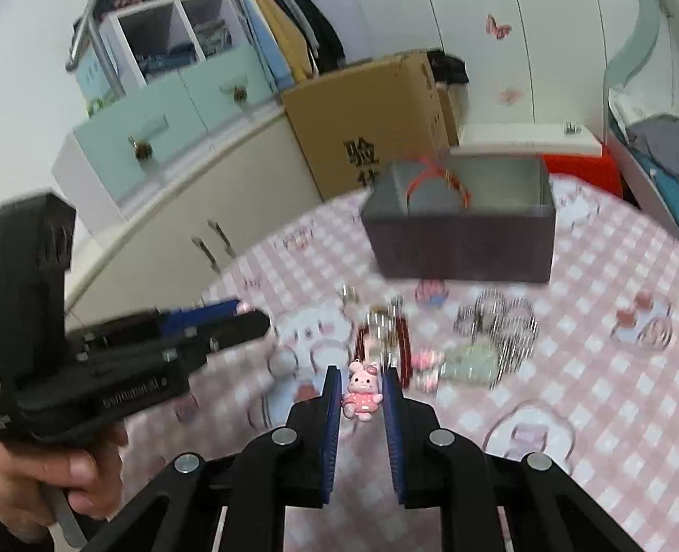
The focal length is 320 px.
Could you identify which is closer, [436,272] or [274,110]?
[436,272]

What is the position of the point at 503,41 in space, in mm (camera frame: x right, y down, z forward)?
(700, -1073, 1002)

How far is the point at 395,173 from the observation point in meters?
0.288

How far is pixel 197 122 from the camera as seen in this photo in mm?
814

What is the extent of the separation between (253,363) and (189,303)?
57.7cm

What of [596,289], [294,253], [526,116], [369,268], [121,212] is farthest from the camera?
[526,116]

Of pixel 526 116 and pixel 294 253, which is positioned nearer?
pixel 294 253

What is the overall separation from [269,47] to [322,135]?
0.434 m

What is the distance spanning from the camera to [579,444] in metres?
0.120

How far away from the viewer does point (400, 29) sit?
3.777 ft

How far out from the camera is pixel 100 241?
0.672m

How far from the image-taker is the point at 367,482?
0.154 m

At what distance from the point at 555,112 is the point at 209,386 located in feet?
5.467

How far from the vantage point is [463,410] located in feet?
0.544

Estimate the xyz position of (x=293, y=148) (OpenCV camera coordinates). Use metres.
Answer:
(-0.163, -0.447, 1.048)

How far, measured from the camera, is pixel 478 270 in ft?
0.732

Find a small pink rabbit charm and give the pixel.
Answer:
(364,390)

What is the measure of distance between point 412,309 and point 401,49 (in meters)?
1.504
